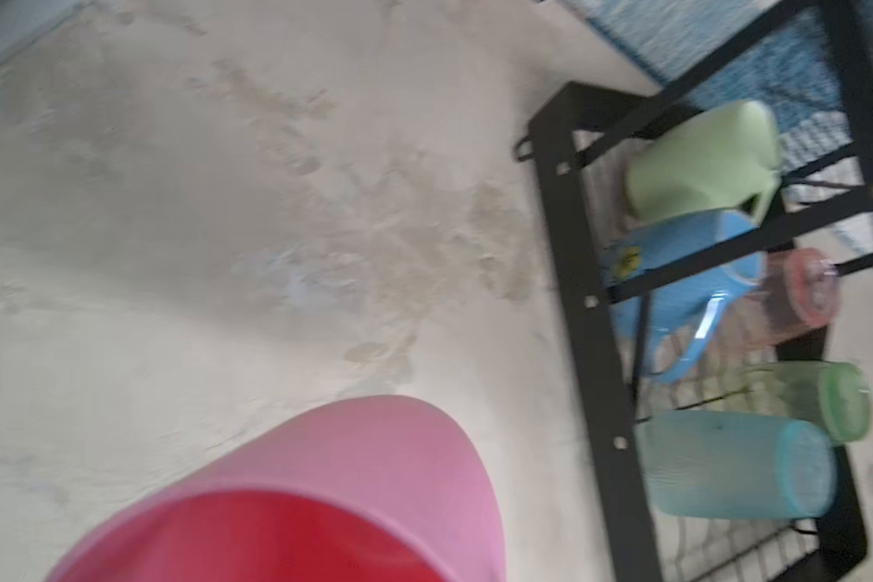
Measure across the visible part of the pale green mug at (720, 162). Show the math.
Physical size: about 12.4 cm
Endpoints: (632, 162), (781, 162)
Apparent size = 781 - 632 = 149 px
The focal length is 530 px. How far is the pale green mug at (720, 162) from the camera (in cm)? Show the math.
Depth = focal length * physical size / apparent size = 530 * 12.4 / 149 = 44.1 cm
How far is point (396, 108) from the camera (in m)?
0.39
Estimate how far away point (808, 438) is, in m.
0.35
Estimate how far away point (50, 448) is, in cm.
25.1
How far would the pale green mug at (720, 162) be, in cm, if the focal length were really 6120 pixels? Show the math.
Depth = focal length * physical size / apparent size = 6120 * 12.4 / 149 = 509.3 cm
